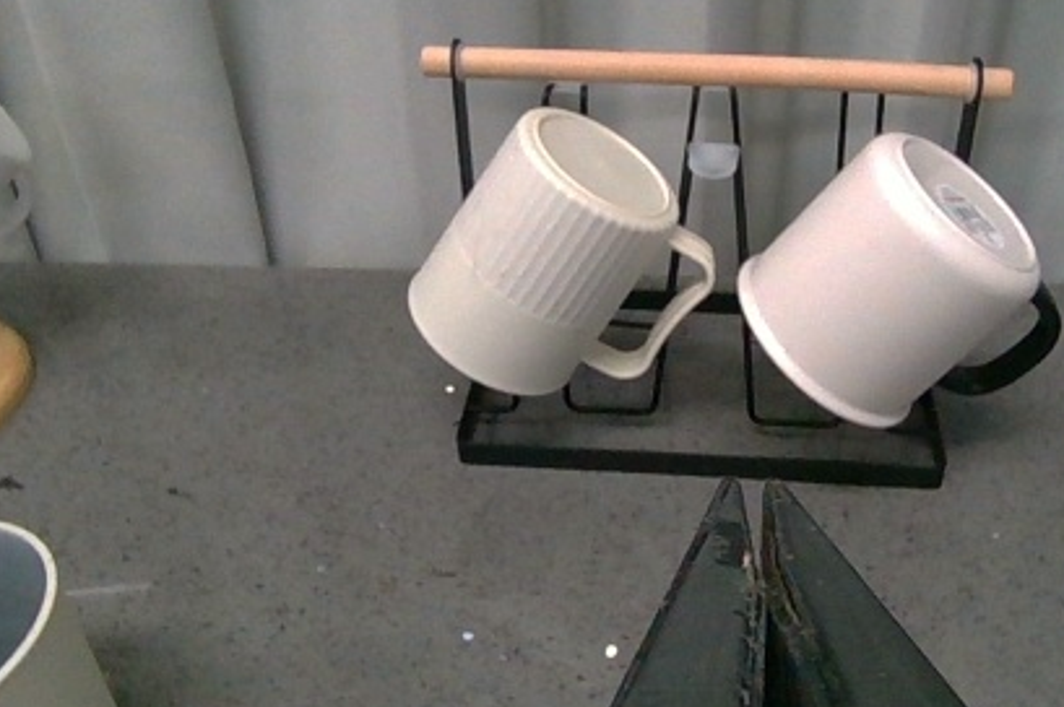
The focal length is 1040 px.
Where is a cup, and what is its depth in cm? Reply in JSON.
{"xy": [568, 217], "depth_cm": 39.0}
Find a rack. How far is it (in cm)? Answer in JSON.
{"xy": [602, 424], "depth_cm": 50.6}
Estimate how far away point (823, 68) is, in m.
0.44
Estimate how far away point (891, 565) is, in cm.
43.8
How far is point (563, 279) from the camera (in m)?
0.40
